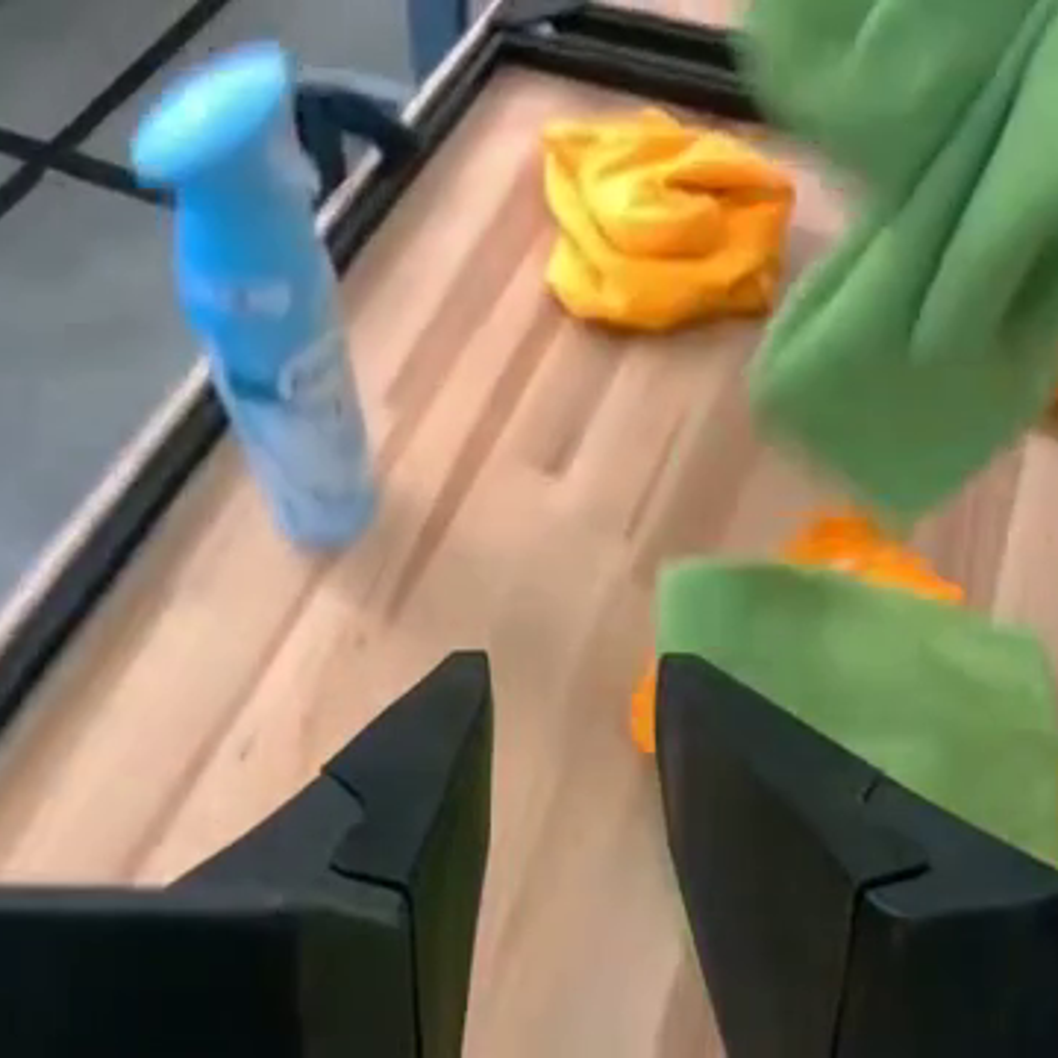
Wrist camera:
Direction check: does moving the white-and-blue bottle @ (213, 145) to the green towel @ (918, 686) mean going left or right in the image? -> right
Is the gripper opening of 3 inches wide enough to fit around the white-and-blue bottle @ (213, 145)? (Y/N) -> Y
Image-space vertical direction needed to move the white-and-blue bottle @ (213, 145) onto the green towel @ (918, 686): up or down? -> down
